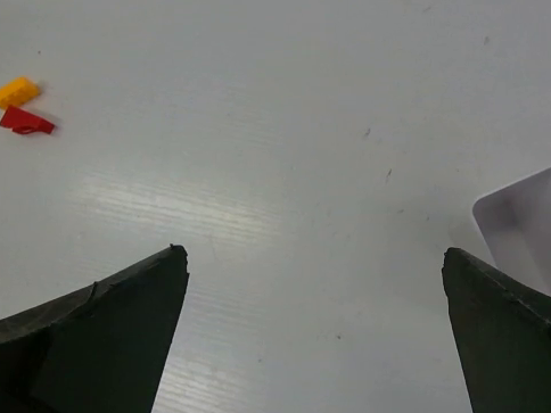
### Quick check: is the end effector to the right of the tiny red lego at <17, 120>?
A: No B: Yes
B

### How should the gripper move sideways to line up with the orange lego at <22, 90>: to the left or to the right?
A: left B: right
A

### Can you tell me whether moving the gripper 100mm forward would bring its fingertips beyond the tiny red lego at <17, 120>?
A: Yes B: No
B

